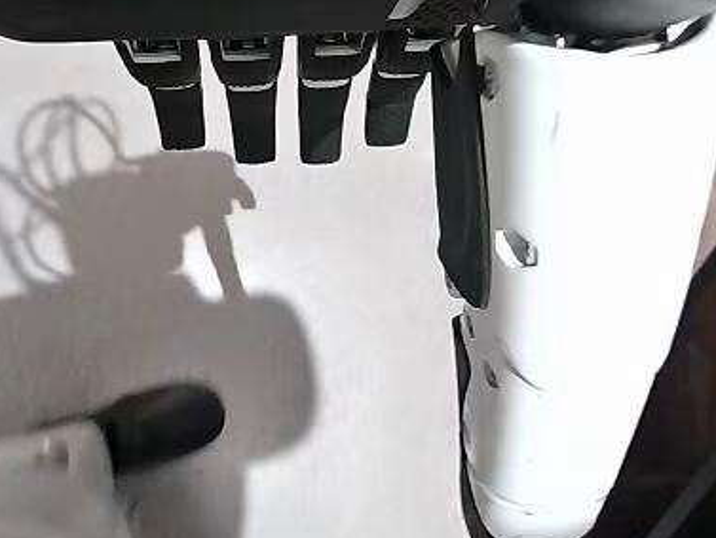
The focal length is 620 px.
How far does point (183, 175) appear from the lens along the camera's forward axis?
0.482m

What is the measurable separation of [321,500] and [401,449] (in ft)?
0.253

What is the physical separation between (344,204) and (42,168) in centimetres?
25.3

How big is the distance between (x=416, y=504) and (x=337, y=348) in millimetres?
142

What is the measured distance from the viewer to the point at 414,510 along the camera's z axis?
0.527m

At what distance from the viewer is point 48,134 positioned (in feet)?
1.492

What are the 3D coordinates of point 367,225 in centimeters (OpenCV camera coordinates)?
(0.6, -3.8, 52.6)

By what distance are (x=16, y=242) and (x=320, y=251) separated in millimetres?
247

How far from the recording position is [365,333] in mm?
522

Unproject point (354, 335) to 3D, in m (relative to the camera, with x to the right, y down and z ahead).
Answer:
(-0.006, 0.055, 0.519)

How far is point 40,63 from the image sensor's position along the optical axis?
451 mm

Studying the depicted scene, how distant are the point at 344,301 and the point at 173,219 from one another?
0.159 meters

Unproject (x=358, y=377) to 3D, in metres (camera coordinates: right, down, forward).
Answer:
(-0.003, 0.089, 0.518)

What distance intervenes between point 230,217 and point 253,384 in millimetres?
138

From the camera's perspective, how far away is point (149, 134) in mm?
475

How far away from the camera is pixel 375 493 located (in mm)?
518

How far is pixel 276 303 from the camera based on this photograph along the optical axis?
501mm

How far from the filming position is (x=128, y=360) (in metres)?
0.468
